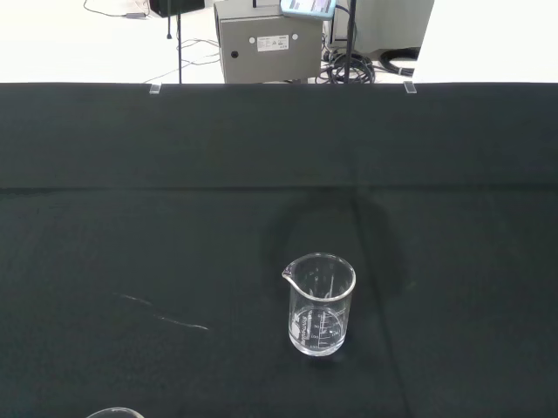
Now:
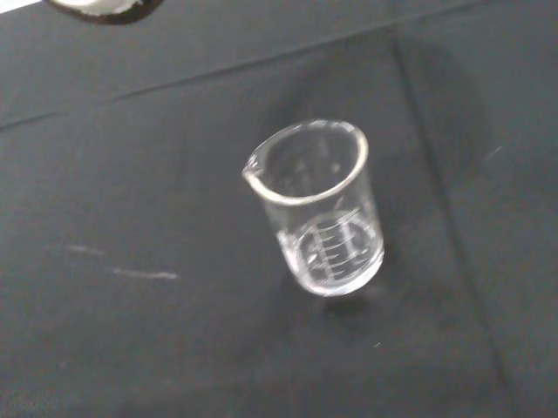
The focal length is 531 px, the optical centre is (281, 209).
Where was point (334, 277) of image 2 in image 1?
[319, 345]
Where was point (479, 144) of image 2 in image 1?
[402, 278]
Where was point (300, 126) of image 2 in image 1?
[319, 255]
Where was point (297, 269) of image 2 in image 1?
[297, 336]
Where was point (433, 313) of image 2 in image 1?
[372, 375]
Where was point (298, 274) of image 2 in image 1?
[295, 340]
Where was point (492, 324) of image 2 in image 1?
[404, 385]
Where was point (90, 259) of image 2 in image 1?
[142, 308]
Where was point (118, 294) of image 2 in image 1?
[166, 335]
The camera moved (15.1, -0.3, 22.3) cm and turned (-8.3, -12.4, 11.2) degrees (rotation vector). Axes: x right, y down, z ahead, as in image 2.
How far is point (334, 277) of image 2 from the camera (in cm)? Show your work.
Match in image 1: (319, 345)
Lens distortion: small
With the camera's turn undone = (319, 345) rotated by (8.3, 12.4, -11.2) degrees = (454, 248)
Disparity in x = 454 - 334 = 120 px
Pixels from centre = 454 - 281 = 173 px
Depth = (focal length × move right - pixels from centre × move ahead) / disparity = (531 × 15.1 - 173 × 22.3) / 120 = (8018.1 - 3857.9) / 120 = 4160.2 / 120 = 34.7 cm
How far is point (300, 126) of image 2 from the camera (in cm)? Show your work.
Match in image 1: (319, 255)
Lens distortion: small
With the camera's turn undone = (319, 255) rotated by (8.3, 12.4, -11.2) degrees = (439, 158)
Disparity in x = 439 - 300 = 139 px
Pixels from centre = 439 - 281 = 158 px
Depth = (focal length × move right - pixels from centre × move ahead) / disparity = (531 × 15.1 - 158 × 22.3) / 139 = (8018.1 - 3523.4) / 139 = 4494.7 / 139 = 32.3 cm
